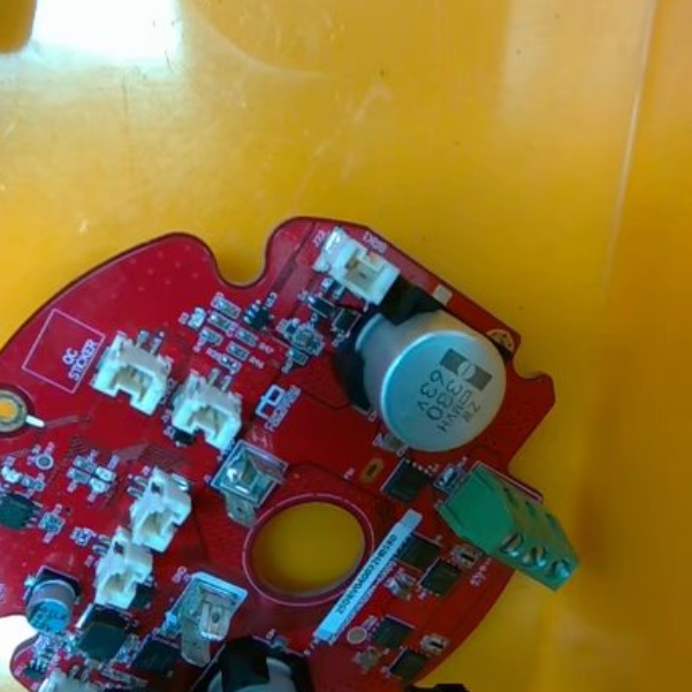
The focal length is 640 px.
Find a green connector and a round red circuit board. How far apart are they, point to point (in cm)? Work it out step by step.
Green connector: pixel (511, 521), depth ≈ 8.5 cm
Round red circuit board: pixel (264, 487), depth ≈ 9.2 cm
Offset in the image plane ≈ 3.4 cm
Depth offset = 9.2 - 8.5 = 0.7 cm
Straight-line distance = √(offset in the image plane² + depth offset²) = √(3.4² + 0.7²) = 3.5 cm
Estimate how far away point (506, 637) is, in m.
0.115
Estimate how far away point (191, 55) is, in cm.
8.5
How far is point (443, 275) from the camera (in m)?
0.095
